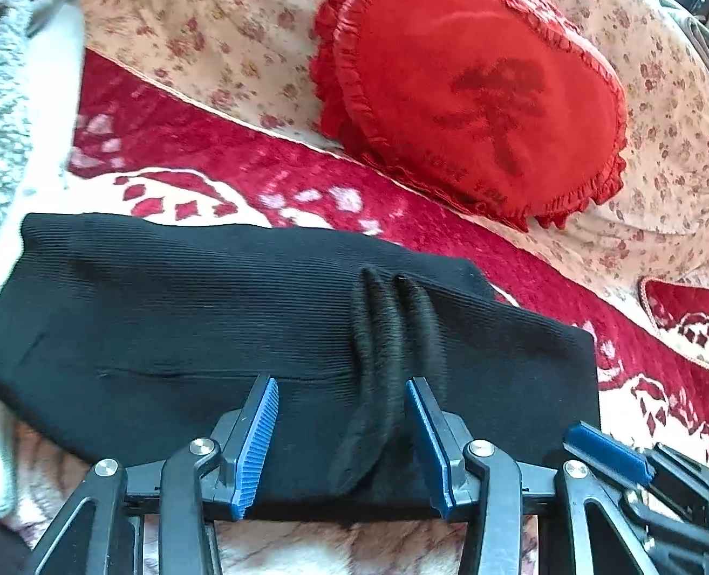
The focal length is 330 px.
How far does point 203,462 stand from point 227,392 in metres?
0.067

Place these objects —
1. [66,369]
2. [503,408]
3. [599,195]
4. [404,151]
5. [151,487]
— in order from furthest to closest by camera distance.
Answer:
[599,195], [404,151], [503,408], [66,369], [151,487]

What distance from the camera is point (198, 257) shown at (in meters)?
0.153

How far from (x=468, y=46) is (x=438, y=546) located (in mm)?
400

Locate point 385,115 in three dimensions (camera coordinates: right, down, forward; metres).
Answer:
(0.033, -0.179, 0.310)

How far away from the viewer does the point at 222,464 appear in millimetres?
69

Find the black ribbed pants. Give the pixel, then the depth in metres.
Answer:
[215,331], 0.142 metres

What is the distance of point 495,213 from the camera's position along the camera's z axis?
378 mm

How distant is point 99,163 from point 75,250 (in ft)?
0.504

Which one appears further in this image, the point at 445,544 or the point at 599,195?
the point at 599,195

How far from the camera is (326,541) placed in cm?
12.8

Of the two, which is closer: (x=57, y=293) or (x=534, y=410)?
(x=57, y=293)

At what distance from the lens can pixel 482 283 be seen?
202 millimetres

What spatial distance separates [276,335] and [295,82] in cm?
36.4

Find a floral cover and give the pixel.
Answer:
[215, 25]

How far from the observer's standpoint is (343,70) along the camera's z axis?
0.946 ft

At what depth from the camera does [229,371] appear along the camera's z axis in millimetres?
136

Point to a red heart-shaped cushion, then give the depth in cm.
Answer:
(473,89), 27.5 cm

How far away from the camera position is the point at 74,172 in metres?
0.207

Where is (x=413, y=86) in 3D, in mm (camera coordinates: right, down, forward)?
(60, -200, 283)
